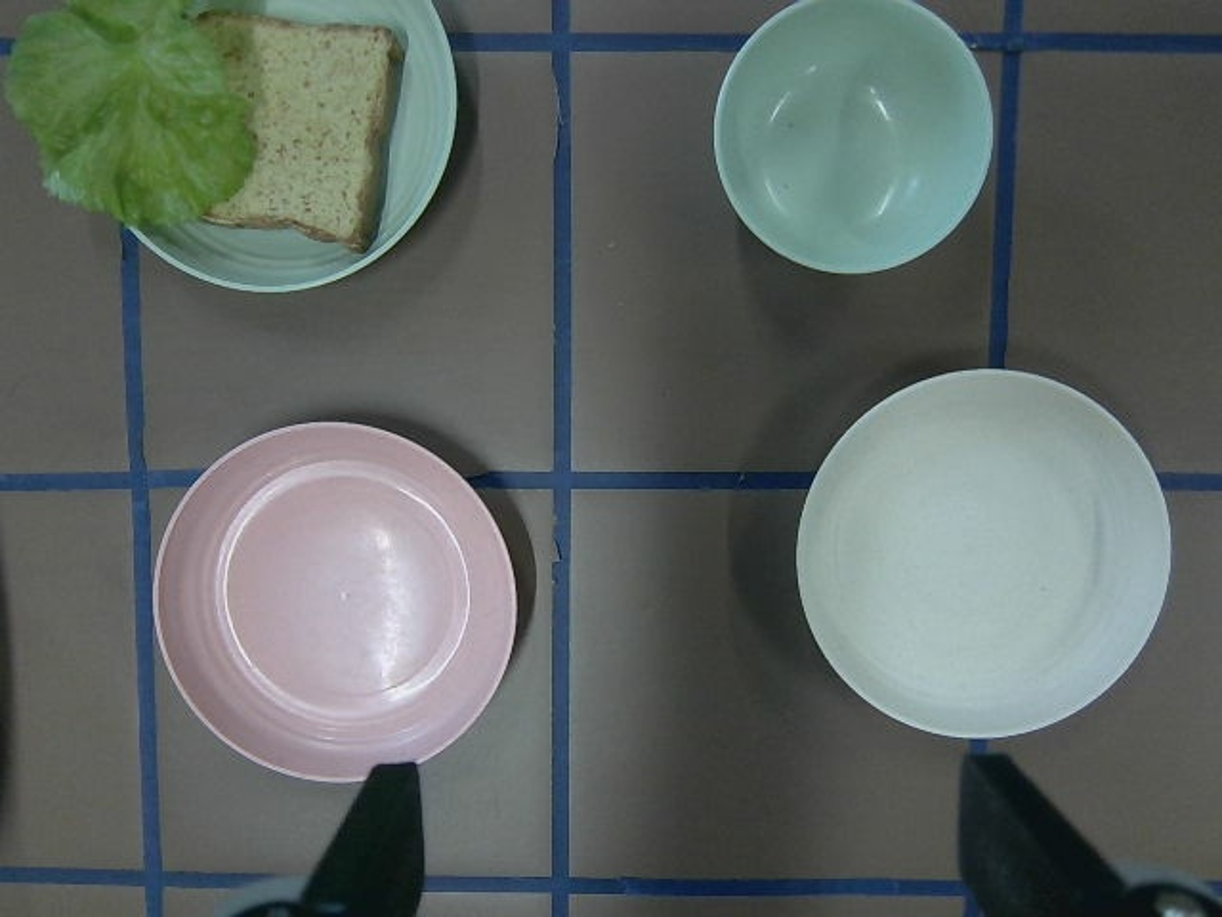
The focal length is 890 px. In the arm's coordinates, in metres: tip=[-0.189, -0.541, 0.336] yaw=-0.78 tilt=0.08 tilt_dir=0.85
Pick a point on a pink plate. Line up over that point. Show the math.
Pink plate: pixel (335, 600)
Where the gripper would land: (646, 540)
Gap right in the picture ~ -0.181 m
Gap up in the picture ~ -0.033 m
Picture right, in the arm's axes = (cos(yaw), sin(yaw)) = (cos(-0.78), sin(-0.78)) = (0.711, -0.703)
Picture up, in the arm's axes = (-sin(yaw), cos(yaw)) = (0.703, 0.711)
Move = gap right * picture right + gap up * picture up = -0.181 * (0.711, -0.703) + (-0.033) * (0.703, 0.711) = (-0.152, 0.104) m
Target = tip + move = (-0.189, -0.541) + (-0.152, 0.104) = (-0.341, -0.437) m
Distance to move = sqrt((-0.152)**2 + 0.104**2) = 0.184 m
Lined up before the move (within 0.02 m)? 0.184 >= 0.02, so no
